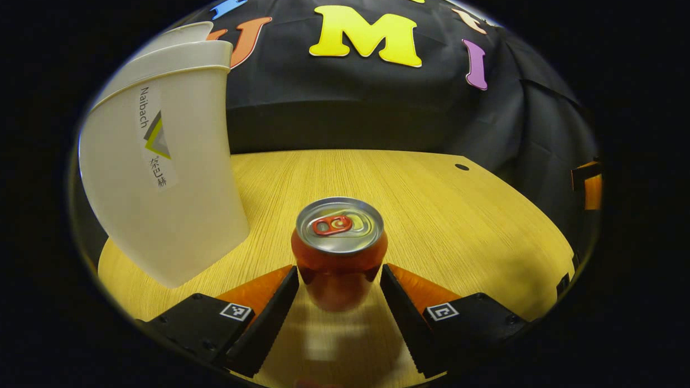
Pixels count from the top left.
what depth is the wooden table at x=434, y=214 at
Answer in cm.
around 29 cm
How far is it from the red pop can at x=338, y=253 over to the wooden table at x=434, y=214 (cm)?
around 25 cm
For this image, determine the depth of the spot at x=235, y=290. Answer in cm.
around 9 cm
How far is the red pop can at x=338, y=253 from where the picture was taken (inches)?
around 4 in
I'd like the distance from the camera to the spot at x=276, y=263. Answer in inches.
around 8 in
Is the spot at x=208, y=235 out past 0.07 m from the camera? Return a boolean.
true
